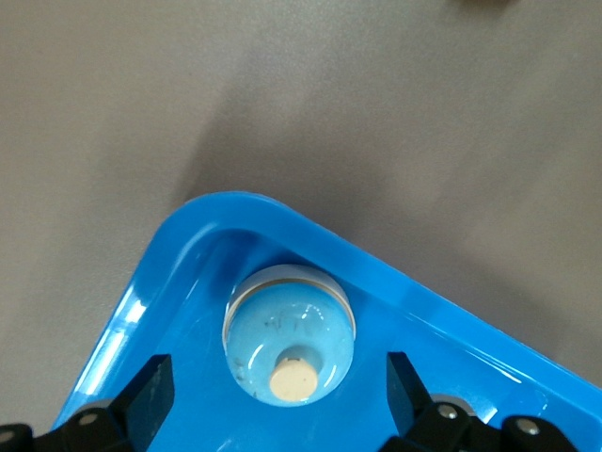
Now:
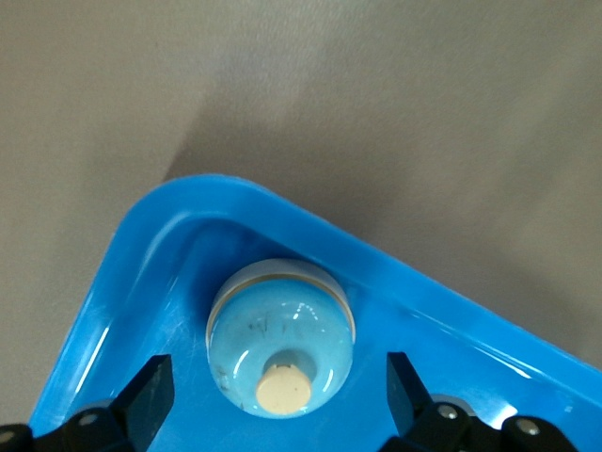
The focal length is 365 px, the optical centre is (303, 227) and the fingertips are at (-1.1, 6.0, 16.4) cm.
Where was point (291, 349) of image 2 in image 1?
[300, 345]
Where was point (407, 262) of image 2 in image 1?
[403, 269]
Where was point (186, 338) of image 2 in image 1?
[203, 333]
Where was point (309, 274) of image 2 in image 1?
[317, 279]
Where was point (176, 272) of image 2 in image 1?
[197, 274]
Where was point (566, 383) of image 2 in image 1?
[545, 384]
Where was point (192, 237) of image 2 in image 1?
[213, 244]
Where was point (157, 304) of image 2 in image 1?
[179, 303]
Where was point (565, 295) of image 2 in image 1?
[544, 303]
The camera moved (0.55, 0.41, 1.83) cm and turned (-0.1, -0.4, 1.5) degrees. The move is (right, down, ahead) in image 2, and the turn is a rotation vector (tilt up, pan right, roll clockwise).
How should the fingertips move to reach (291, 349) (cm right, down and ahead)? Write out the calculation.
In image 1: (300, 345)
Lens distortion: small
Without the rotation = (300, 345) rotated by (0.1, 0.4, -1.5) degrees = (306, 344)
Parallax in x = 306 - 291 = 15 px
Pixels from centre = 306 - 303 = 3 px
Depth = (focal length × move right - pixels from centre × move ahead) / parallax = (365 × 0.55 - 3 × 1.83) / 15 = (200.75 - 5.49) / 15 = 195.26 / 15 = 13.0 cm
Right of the camera = (x - centre x) × depth / focal length = (291 - 303) × 13.0 / 365 = -0.4 cm
Down from the camera = (y - centre y) × depth / focal length = (349 - 227) × 13.0 / 365 = 4.3 cm
Offset = (right, down, depth) - fingertips = (-0.4, 4.3, 13.0) - (-1.1, 6.0, 16.4) = (0.7, -1.7, -3.4) cm
Would closing now pinch that exact spot? no
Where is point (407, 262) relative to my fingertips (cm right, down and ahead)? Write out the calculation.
In image 1: (403, 269)
Lens distortion: small
Without the rotation = (403, 269) rotated by (0.1, 0.4, -1.5) degrees = (407, 266)
Parallax in y = 266 - 262 = 4 px, too small to triangulate
Estimated depth ≈ 16.6 cm
Right of the camera = (x - centre x) × depth / focal length = (407 - 303) × 16.6 / 365 = 4.7 cm
Down from the camera = (y - centre y) × depth / focal length = (262 - 227) × 16.6 / 365 = 1.6 cm
Offset = (right, down, depth) - fingertips = (4.7, 1.6, 16.6) - (-1.1, 6.0, 16.4) = (5.8, -4.4, 0.2) cm
Would closing now pinch that exact spot? no
